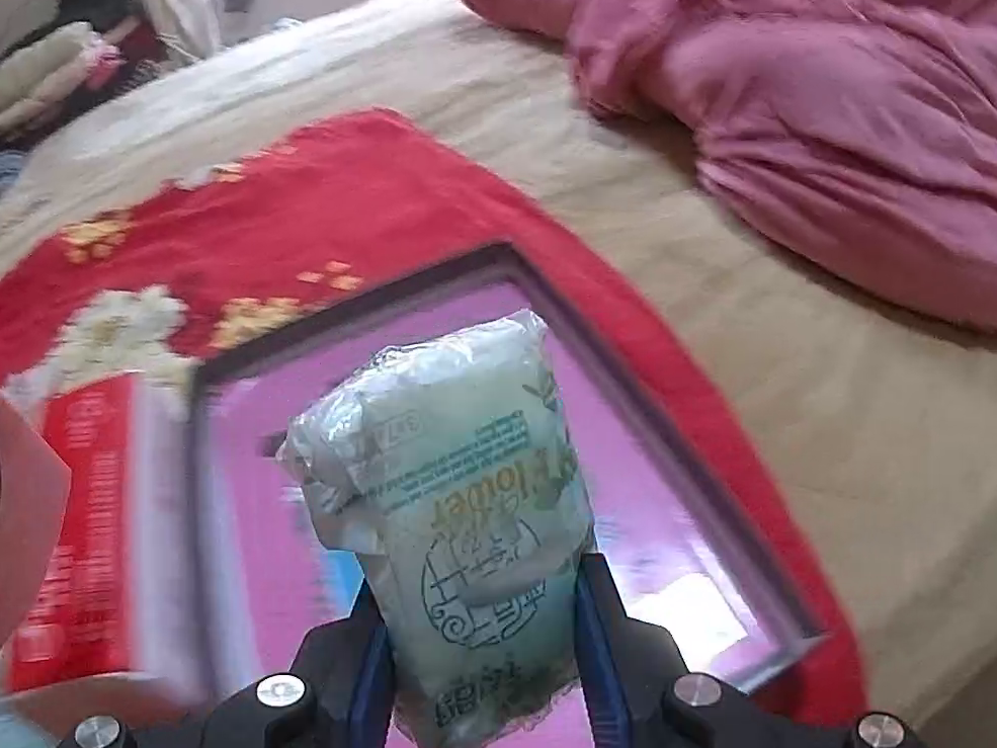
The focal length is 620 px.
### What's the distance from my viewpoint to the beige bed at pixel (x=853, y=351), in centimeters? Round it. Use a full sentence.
The beige bed at pixel (x=853, y=351) sits 32 centimeters from the camera.

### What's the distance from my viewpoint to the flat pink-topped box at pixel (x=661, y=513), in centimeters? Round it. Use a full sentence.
The flat pink-topped box at pixel (x=661, y=513) sits 27 centimeters from the camera.

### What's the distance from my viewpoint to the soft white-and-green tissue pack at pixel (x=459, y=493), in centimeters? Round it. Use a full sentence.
The soft white-and-green tissue pack at pixel (x=459, y=493) sits 10 centimeters from the camera.

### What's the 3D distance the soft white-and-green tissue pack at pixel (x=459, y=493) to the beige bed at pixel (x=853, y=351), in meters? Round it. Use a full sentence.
Going straight from the soft white-and-green tissue pack at pixel (x=459, y=493) to the beige bed at pixel (x=853, y=351) covers 0.31 meters.

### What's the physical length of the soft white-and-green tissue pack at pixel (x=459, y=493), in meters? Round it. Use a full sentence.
In real life, the soft white-and-green tissue pack at pixel (x=459, y=493) is about 0.07 meters long.

